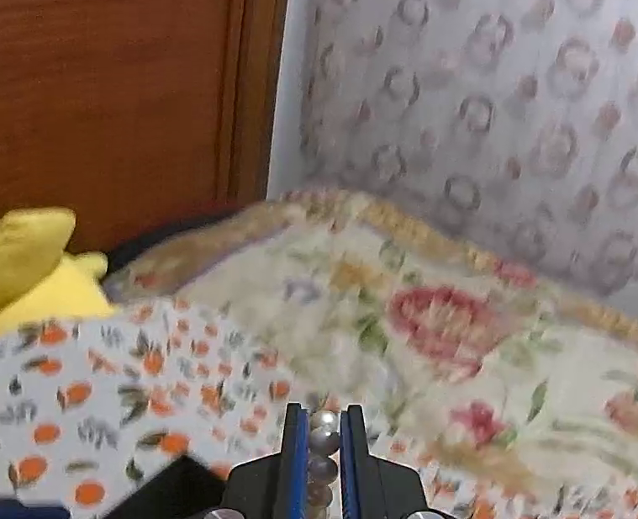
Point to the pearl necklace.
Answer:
[324, 449]

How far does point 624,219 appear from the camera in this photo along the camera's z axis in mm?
1683

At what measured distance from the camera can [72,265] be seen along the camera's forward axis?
2.181 feet

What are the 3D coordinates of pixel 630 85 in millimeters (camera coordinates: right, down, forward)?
(1093, -633, 1517)

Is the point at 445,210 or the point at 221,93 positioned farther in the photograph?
the point at 445,210

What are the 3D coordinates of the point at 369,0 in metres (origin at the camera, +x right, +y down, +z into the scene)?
(0.201, -1.054, 1.912)

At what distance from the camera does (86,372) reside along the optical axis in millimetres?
393

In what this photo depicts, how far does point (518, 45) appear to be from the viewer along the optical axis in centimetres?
168.7

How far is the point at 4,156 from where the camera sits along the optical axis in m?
0.768

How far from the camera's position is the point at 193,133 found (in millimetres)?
1184

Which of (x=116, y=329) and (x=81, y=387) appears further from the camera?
(x=116, y=329)

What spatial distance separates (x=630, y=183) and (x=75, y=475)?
6.247ft

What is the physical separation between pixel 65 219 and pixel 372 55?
5.515 feet

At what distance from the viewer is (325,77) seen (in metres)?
2.135

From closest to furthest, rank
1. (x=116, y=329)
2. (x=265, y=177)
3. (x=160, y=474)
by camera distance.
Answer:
1. (x=160, y=474)
2. (x=116, y=329)
3. (x=265, y=177)

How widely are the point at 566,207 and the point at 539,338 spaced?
0.973 m

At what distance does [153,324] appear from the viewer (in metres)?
0.620

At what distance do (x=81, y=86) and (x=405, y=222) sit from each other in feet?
2.890
